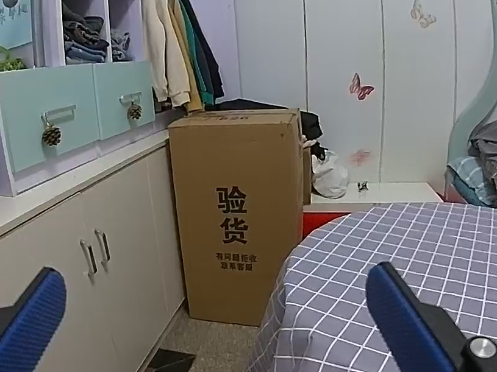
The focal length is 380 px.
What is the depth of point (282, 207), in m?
1.26
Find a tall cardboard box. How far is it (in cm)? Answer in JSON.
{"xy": [236, 165], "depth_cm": 126.2}
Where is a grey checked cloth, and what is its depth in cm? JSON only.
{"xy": [490, 266], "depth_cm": 45.9}
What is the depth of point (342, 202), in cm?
160.7
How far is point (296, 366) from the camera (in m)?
0.40
